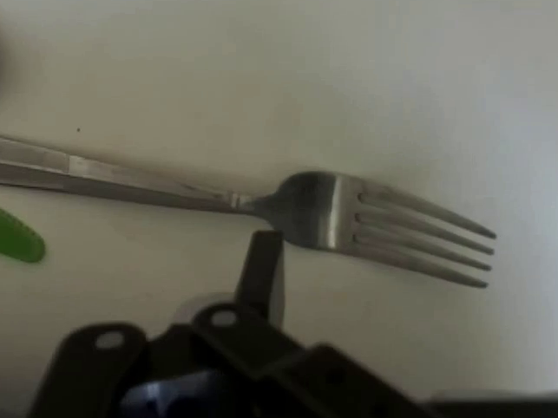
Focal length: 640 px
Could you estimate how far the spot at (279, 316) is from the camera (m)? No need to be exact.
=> Approximately 0.14 m
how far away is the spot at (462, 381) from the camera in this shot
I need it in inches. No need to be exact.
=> Approximately 8 in
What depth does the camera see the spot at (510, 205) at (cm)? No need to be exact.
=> Approximately 19 cm
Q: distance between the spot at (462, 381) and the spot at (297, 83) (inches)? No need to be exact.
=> Approximately 4 in
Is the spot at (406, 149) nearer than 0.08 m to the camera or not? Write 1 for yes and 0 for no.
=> 0
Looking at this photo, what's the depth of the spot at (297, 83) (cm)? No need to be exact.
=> Approximately 20 cm
